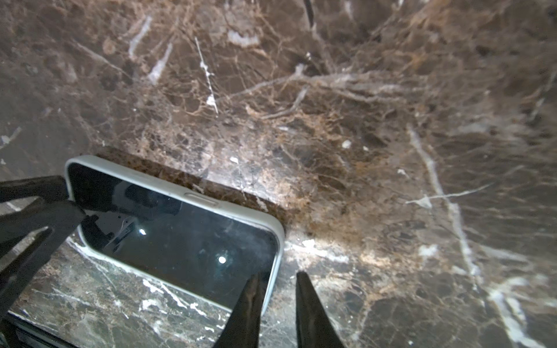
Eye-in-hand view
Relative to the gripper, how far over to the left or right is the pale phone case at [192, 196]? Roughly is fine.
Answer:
5 centimetres to the left
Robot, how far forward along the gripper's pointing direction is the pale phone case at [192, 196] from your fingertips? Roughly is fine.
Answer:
4 centimetres
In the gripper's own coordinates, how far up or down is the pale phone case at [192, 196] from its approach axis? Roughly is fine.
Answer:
2 centimetres up
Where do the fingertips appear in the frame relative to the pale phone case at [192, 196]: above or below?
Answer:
below
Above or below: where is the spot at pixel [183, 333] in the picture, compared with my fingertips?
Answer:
below
